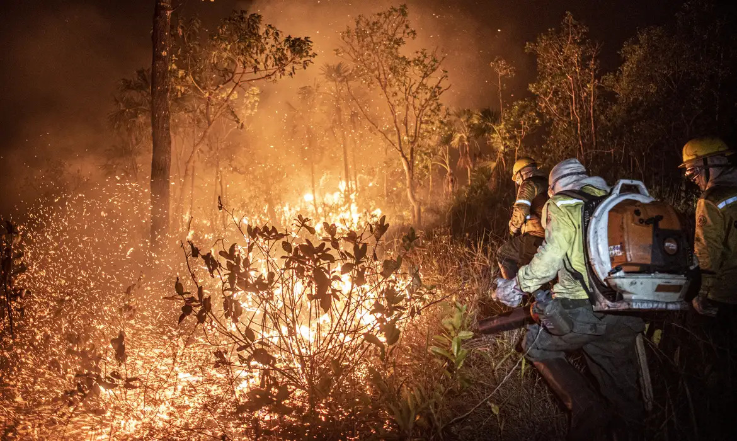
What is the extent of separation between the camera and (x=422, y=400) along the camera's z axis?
12.5 ft

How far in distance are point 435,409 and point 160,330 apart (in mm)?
4703

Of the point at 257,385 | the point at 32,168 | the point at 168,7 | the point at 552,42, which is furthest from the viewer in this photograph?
the point at 32,168

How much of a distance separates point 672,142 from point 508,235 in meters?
11.2

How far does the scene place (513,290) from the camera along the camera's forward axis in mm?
3555

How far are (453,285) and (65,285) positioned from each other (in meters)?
5.80

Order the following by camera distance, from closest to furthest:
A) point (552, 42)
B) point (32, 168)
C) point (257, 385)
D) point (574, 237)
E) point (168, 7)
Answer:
point (574, 237) < point (257, 385) < point (168, 7) < point (552, 42) < point (32, 168)

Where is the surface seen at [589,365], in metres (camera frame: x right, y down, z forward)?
(1.49, 0.97, 3.44)

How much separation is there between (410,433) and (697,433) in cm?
185

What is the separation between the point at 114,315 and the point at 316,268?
15.0 feet

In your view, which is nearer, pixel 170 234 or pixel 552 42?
pixel 170 234

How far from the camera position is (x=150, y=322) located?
7.39 metres

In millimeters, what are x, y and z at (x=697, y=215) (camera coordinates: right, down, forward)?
(2459, -40, 3822)

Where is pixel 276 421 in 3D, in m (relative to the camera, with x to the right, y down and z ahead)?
(-0.72, 1.57, 4.00)

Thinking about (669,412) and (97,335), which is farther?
(97,335)

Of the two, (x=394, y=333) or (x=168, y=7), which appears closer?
(x=394, y=333)

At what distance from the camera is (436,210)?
74.0ft

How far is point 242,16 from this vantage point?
35.2 ft

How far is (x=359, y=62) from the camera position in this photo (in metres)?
18.8

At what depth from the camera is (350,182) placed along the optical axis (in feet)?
144

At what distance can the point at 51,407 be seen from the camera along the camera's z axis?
4492 mm

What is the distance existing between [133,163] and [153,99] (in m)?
20.5

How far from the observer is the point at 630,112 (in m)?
20.8
